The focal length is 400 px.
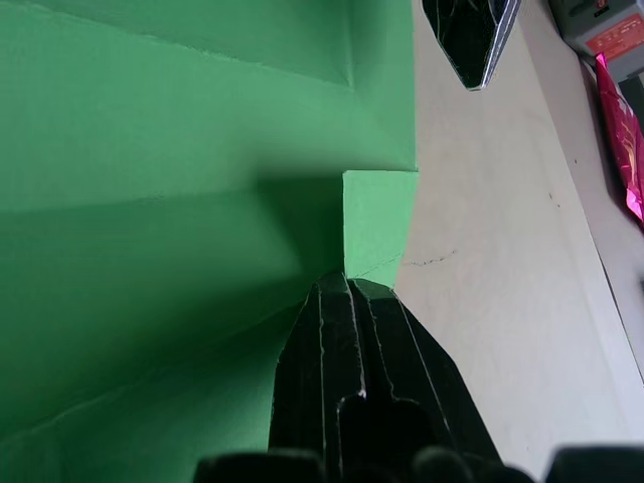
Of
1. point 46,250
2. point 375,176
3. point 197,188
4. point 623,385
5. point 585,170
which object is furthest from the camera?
point 585,170

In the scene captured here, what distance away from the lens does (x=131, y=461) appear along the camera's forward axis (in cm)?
6.9

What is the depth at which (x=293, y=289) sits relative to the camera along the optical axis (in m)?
0.10

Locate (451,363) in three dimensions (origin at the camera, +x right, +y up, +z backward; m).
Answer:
(0.022, -0.021, -0.067)

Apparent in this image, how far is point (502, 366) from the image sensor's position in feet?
0.48

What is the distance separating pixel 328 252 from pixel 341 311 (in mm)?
33

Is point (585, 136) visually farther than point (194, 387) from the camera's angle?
Yes

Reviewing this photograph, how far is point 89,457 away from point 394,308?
6.0 centimetres

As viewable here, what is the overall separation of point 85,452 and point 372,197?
9.1 centimetres

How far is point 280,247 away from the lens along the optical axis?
100 mm

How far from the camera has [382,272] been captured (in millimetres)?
121

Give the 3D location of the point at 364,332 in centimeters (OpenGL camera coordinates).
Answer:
(0.8, -1.7, -7.2)

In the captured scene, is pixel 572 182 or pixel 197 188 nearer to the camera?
pixel 197 188

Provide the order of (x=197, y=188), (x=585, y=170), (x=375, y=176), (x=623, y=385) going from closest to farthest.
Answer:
(x=197, y=188) → (x=375, y=176) → (x=623, y=385) → (x=585, y=170)

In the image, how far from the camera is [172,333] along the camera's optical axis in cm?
7.9

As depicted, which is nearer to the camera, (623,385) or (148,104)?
(148,104)

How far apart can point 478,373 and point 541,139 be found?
176 mm

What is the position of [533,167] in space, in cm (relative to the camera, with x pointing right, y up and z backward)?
(12.3, 4.2, -22.6)

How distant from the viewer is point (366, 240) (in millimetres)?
114

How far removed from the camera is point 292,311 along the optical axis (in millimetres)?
96

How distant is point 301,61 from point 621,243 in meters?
0.29

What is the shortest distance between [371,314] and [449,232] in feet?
0.29

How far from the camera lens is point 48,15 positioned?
0.08 m
